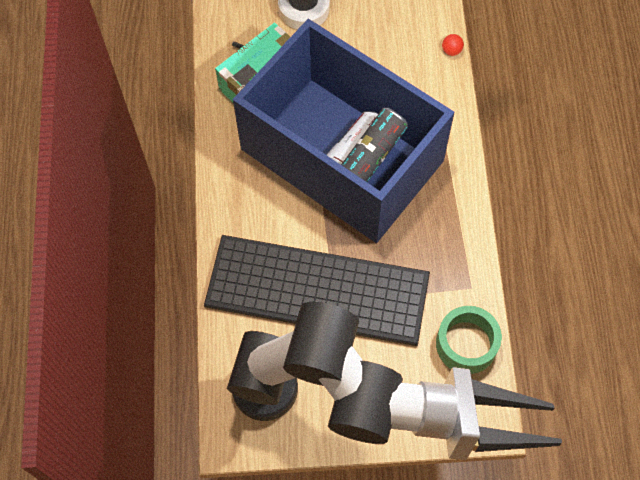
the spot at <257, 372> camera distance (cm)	147
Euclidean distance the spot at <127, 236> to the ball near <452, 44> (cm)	85
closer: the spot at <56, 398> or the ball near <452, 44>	spot at <56, 398>
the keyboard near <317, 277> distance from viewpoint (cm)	170
